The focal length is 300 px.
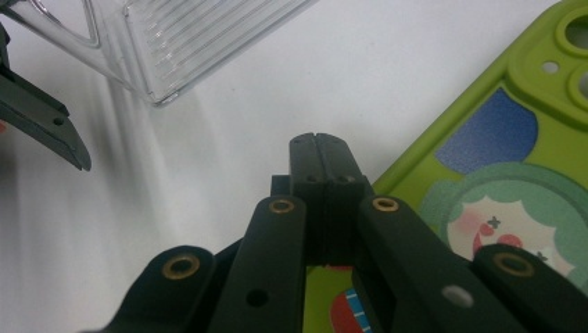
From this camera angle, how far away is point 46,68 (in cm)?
21.1

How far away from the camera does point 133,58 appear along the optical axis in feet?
0.58

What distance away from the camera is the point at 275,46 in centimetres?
14.6

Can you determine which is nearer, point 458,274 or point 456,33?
point 458,274

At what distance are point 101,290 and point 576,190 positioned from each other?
181 millimetres

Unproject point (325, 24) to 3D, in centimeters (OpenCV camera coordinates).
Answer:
(1.5, -6.6, 14.0)

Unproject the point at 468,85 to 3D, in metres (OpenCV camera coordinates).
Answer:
(0.063, -0.029, 0.109)

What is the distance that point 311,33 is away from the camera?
0.14 metres

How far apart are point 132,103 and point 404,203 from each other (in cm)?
16.1

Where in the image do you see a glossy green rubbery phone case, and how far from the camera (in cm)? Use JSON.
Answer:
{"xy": [498, 160], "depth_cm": 8.9}

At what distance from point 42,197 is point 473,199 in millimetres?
214

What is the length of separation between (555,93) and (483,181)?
0.109ft

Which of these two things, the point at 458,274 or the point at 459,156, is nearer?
the point at 458,274

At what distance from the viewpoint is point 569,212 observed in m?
0.08

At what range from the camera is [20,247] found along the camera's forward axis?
6.50 inches

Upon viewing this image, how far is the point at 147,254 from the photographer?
134 mm

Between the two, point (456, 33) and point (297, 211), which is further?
point (456, 33)

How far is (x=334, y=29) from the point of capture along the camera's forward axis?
0.14 m
